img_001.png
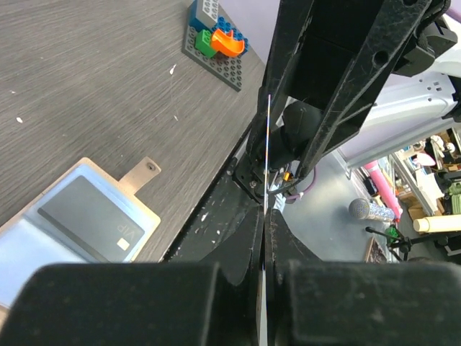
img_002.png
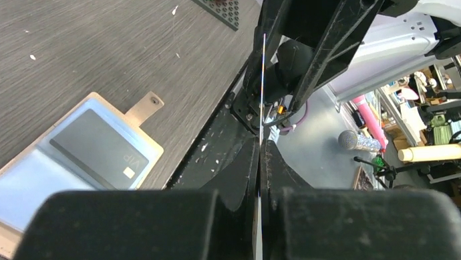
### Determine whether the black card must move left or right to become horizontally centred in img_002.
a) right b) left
a

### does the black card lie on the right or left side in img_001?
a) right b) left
b

